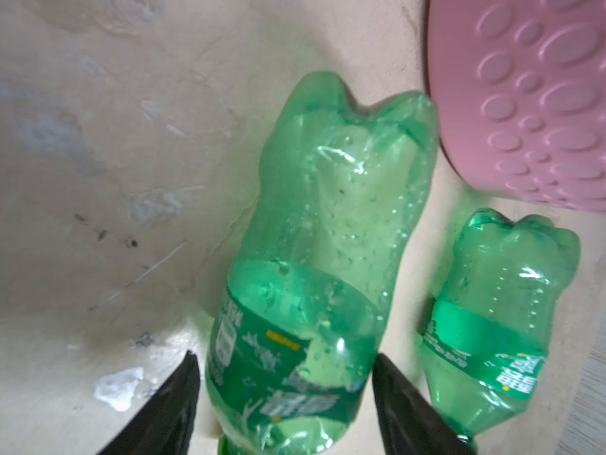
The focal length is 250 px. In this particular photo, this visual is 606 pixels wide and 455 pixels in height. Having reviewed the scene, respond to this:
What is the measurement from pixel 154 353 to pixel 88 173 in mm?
72

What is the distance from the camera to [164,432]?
60 mm

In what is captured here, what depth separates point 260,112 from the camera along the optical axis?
111mm

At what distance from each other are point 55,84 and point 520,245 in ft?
0.775

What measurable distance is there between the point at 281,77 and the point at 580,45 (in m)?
0.114

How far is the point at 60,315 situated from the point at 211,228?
0.060 m

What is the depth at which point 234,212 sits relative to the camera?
0.113 metres

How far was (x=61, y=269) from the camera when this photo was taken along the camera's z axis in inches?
3.30

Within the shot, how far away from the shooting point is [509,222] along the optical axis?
176mm

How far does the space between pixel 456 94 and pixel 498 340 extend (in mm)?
135

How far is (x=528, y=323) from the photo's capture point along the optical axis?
0.525 feet

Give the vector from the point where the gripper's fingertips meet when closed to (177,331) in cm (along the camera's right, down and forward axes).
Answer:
(-4.7, -0.6, 1.3)

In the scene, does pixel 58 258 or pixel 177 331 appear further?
pixel 177 331

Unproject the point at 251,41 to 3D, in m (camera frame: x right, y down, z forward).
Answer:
(-0.022, -0.073, 0.104)

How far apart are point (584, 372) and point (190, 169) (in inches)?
28.51

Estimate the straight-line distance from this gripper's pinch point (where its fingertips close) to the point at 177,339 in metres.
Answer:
0.050

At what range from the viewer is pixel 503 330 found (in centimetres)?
16.2

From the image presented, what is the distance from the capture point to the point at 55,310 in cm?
8.5

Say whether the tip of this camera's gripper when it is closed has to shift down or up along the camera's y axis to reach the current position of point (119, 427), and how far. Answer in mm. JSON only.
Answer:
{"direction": "down", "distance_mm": 30}

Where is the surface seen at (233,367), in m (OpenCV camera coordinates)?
(-0.022, 0.040, 0.078)

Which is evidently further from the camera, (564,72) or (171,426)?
(564,72)

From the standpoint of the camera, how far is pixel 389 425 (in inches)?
3.46

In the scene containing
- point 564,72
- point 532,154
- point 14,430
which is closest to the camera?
point 14,430

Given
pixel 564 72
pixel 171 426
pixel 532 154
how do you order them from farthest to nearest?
pixel 532 154 > pixel 564 72 > pixel 171 426

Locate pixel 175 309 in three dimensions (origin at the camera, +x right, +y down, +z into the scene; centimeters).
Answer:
(-5.5, 3.3, 10.7)

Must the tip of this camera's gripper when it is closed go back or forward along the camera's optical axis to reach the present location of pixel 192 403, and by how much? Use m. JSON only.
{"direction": "back", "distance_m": 0.025}

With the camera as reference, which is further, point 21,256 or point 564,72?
point 564,72
